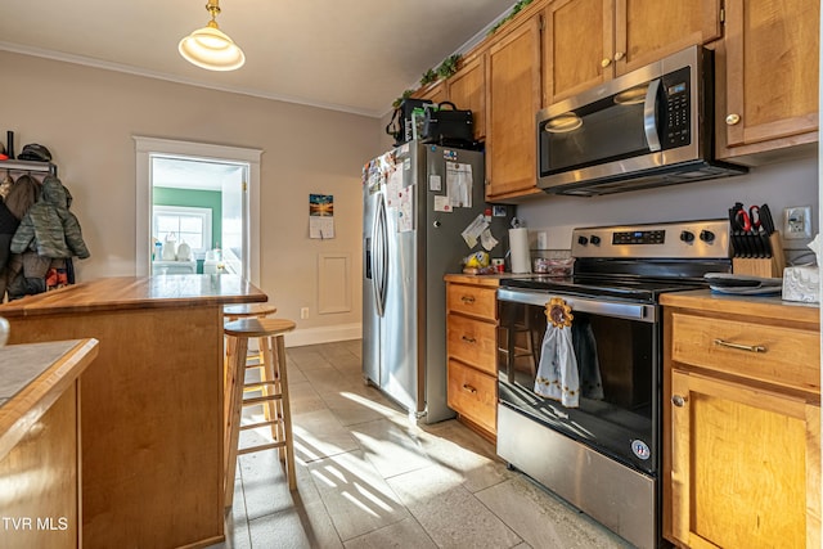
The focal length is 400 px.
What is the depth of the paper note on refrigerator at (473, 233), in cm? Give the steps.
Endpoints: (489, 217), (466, 243)
True size ≈ 22.2 cm
Apparent size = sqrt((489 - 466)^2 + (243 - 217)^2) = 35 px
Depth = focal length * true size / apparent size = 400 * 22.2 / 35 = 253.7 cm
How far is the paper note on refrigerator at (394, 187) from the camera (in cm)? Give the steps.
Endpoints: (397, 168), (396, 206)
True size ≈ 24.8 cm
Apparent size = sqrt((397 - 396)^2 + (206 - 168)^2) = 38 px
Depth = focal length * true size / apparent size = 400 * 24.8 / 38 = 261.1 cm
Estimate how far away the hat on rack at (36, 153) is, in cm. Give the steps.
Endpoints: (17, 155), (52, 159)
True size ≈ 26.9 cm
Apparent size = sqrt((52 - 17)^2 + (159 - 155)^2) = 35 px
Depth = focal length * true size / apparent size = 400 * 26.9 / 35 = 307.4 cm
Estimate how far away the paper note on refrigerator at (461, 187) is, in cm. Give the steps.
Endpoints: (459, 163), (458, 207)
True size ≈ 27.0 cm
Apparent size = sqrt((459 - 458)^2 + (207 - 163)^2) = 44 px
Depth = focal length * true size / apparent size = 400 * 27.0 / 44 = 245.5 cm
